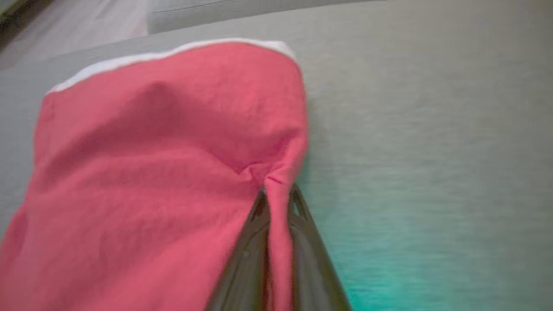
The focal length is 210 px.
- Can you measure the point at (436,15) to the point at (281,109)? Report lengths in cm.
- approximately 20.2 cm
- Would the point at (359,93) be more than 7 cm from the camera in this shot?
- yes
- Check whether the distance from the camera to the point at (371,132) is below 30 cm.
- yes
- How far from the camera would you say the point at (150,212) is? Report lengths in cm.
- approximately 9.8 cm
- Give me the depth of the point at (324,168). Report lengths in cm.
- approximately 11.9 cm
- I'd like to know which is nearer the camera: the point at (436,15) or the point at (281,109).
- the point at (281,109)
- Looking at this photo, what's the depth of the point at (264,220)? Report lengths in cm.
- approximately 8.1 cm
